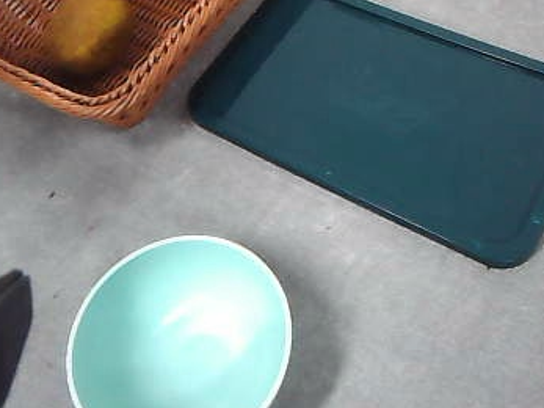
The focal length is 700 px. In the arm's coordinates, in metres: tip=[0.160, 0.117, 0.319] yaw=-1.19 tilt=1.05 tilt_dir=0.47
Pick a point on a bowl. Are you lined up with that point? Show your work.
Bowl: pixel (181, 347)
Where the gripper would land, going straight down: below the picture
Gap right in the picture ≈ -0.113 m
Gap up in the picture ≈ 0.108 m
Picture right, in the arm's axes = (cos(yaw), sin(yaw)) = (cos(-1.19), sin(-1.19)) = (0.372, -0.928)
Picture up, in the arm's axes = (-sin(yaw), cos(yaw)) = (0.928, 0.372)
Move = gap right × picture right + gap up × picture up = -0.113 × (0.372, -0.928) + 0.108 × (0.928, 0.372) = (0.058, 0.145) m
Goal = tip + move = (0.160, 0.117) + (0.058, 0.145) = (0.218, 0.262) m
Length of the move = √(0.058² + 0.145²) = 0.156 m
Lined up (within 0.02 m)? 0.156 ≥ 0.02, so no
